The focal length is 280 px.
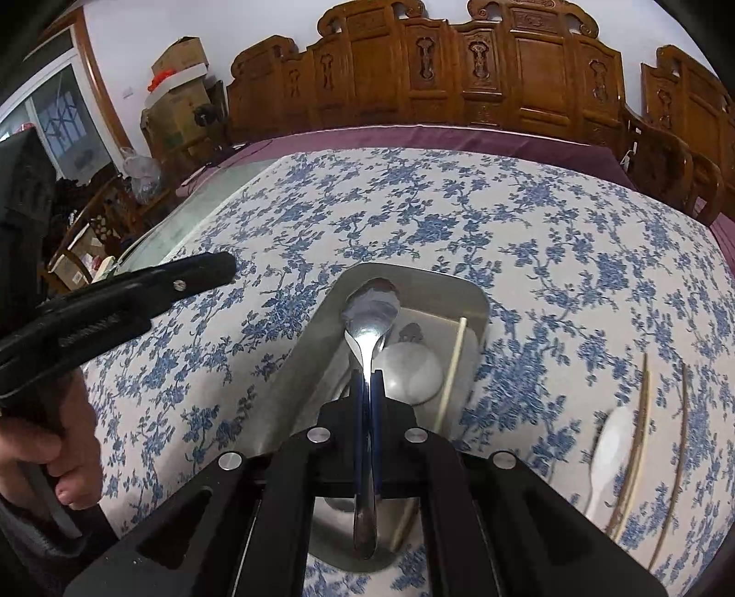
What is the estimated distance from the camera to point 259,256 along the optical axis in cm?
36.4

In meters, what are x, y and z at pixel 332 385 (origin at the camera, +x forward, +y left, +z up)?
(0.227, 0.028, -0.062)

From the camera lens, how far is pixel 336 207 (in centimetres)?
41.0

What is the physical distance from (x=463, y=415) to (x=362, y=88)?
1328 mm

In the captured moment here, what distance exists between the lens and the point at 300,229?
0.391 metres

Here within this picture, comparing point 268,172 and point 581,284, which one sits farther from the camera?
point 268,172

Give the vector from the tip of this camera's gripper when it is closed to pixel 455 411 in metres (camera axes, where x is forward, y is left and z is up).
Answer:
(0.062, -0.065, -0.038)

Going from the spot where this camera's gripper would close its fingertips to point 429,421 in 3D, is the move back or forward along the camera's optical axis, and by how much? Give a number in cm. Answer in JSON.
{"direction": "forward", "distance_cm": 6.2}

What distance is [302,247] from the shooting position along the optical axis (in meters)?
0.361

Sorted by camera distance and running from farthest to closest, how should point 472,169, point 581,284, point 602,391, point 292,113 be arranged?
point 292,113
point 472,169
point 581,284
point 602,391

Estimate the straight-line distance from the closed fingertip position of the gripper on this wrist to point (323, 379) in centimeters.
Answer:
11.2

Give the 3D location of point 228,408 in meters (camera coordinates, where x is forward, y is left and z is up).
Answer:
(0.234, 0.129, -0.092)

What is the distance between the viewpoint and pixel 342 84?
100.3cm

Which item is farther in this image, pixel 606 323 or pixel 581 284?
pixel 581 284

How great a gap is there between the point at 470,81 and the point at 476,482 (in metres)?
1.218

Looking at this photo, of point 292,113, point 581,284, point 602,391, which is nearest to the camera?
point 602,391

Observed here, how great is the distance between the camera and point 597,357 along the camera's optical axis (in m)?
0.185

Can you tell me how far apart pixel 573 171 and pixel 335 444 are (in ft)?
1.880

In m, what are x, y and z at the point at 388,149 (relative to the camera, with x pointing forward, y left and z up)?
(0.533, -0.048, 0.343)

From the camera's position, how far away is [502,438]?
0.566ft

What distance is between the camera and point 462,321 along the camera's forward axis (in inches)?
9.06

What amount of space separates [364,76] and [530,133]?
741 mm

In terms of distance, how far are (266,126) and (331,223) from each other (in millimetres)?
1427

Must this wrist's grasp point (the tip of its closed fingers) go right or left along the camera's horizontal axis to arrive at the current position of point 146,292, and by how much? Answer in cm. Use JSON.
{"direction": "left", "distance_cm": 8.6}

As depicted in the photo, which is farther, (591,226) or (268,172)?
(268,172)

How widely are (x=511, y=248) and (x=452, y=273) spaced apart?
8.2cm

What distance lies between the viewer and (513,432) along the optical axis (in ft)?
0.567
